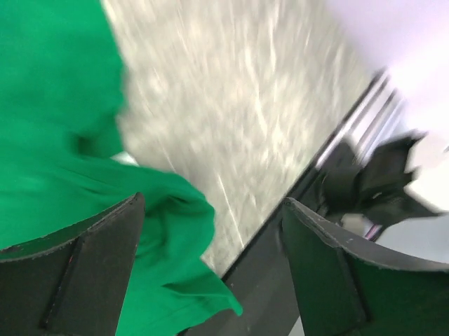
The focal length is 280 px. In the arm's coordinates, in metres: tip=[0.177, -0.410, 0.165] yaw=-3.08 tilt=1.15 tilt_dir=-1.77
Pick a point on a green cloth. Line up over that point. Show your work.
Green cloth: at (64, 154)
Where the gripper would land: (143, 212)
Error right in the image ≈ -0.076 m
Error up in the image ≈ 0.047 m
Image right, in the arm's axes = (cos(yaw), sin(yaw)) = (cos(-3.08), sin(-3.08)) = (-0.998, -0.062)
Image up, in the arm's axes = (-sin(yaw), cos(yaw)) = (0.062, -0.998)
Move = error right × image right + error up × image up = -0.076 × (-0.998, -0.062) + 0.047 × (0.062, -0.998) = (0.079, -0.042) m
Target = tip + move = (0.177, -0.410) + (0.079, -0.042) = (0.256, -0.452) m
Length of the move = √(0.079² + (-0.042)²) = 0.089 m
Lined up before moving (within 0.02 m)? 0.089 ≥ 0.02, so no
